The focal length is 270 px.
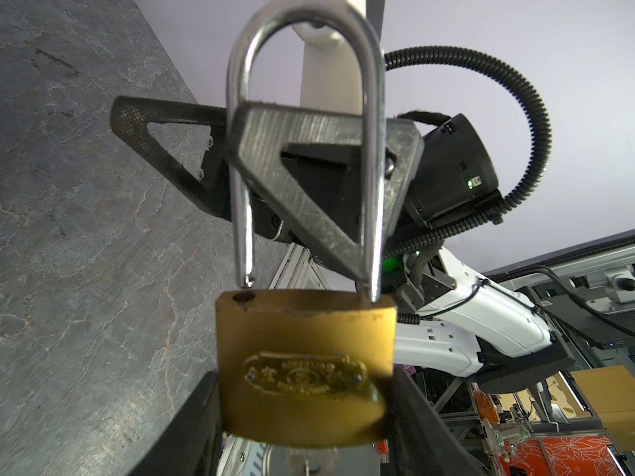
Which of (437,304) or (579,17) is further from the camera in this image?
(579,17)

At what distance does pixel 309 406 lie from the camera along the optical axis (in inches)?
3.12

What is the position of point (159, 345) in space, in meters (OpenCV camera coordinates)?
(-0.185, 0.117, 0.299)

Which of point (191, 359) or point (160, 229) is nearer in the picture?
point (191, 359)

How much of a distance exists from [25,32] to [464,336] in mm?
648

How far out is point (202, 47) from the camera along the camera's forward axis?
511mm

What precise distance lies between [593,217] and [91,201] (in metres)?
0.887

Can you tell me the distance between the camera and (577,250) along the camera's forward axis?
63.7 centimetres

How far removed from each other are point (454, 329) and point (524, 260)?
16.56 inches

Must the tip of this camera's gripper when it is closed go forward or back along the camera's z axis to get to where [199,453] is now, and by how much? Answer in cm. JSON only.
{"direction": "back", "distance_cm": 2.6}

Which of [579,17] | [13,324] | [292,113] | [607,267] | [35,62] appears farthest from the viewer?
[607,267]

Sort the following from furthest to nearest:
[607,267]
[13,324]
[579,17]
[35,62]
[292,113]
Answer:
[607,267], [579,17], [35,62], [13,324], [292,113]

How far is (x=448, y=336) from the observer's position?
38.4 cm

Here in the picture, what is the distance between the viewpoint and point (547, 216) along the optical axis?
2.009ft

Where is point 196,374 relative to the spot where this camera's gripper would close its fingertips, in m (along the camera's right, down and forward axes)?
(-0.146, 0.111, 0.234)

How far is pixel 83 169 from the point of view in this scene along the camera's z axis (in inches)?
11.29

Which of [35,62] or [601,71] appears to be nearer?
[35,62]

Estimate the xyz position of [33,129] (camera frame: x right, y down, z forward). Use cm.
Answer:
(-29.7, -10.7, 25.7)

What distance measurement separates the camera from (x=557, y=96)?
1.624ft

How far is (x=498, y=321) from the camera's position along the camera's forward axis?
0.319m

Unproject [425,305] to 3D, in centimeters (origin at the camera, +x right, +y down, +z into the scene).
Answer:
(10.4, 6.1, 27.1)

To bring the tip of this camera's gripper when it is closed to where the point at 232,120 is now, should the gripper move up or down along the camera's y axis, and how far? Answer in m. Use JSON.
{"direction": "up", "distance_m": 0.079}

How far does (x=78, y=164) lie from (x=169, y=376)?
0.820 ft

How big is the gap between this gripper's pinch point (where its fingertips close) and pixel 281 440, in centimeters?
1.6

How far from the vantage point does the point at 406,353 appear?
37.3cm

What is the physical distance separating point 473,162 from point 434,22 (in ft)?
1.415

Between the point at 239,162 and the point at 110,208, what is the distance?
323 mm
